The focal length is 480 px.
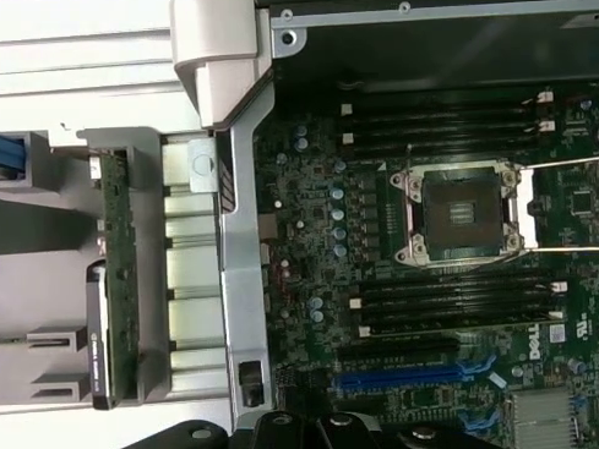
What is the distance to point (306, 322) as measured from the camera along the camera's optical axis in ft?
1.161

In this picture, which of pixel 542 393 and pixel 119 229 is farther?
pixel 542 393

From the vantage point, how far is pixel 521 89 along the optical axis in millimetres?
361

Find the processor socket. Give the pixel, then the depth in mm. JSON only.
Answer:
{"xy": [458, 212], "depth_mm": 360}

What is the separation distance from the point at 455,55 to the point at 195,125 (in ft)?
0.618

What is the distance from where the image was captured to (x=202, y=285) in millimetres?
367

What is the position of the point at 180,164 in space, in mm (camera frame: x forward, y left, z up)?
(368, 91, 46)

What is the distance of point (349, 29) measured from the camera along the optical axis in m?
0.215

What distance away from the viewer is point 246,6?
0.201 m

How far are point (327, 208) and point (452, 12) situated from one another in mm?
171

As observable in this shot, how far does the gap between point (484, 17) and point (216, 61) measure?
11.7 cm

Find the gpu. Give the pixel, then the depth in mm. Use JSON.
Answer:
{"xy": [114, 273], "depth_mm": 291}

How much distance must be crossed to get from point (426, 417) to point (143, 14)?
1.224ft

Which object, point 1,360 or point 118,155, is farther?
point 1,360

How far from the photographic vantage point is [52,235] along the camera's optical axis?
30.3 centimetres

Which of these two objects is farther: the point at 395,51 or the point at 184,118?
the point at 184,118

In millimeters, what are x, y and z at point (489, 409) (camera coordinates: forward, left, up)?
(363, -142, -139)

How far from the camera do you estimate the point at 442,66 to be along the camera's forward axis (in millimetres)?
316

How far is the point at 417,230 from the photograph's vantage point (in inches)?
13.99
